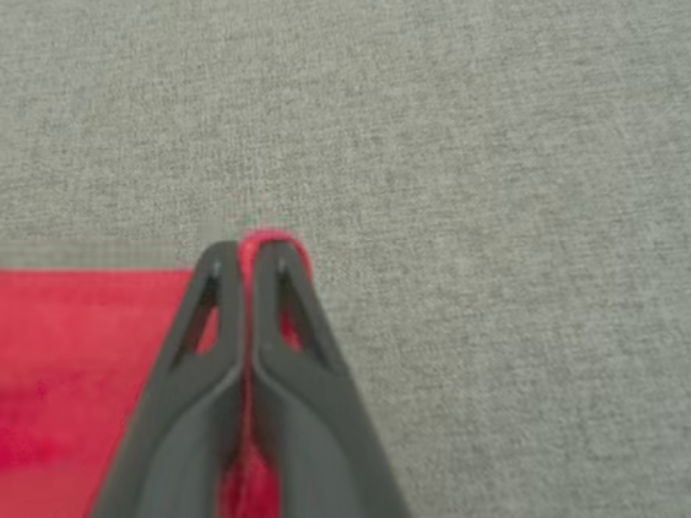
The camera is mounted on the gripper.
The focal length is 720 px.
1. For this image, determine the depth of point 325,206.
roughly 17.9 cm
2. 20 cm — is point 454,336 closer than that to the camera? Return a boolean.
true
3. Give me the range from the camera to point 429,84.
roughly 20.0 cm
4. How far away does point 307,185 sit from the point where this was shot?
roughly 18.1 cm
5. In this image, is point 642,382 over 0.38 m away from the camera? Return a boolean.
false
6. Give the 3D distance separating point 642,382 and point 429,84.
roughly 9.1 cm
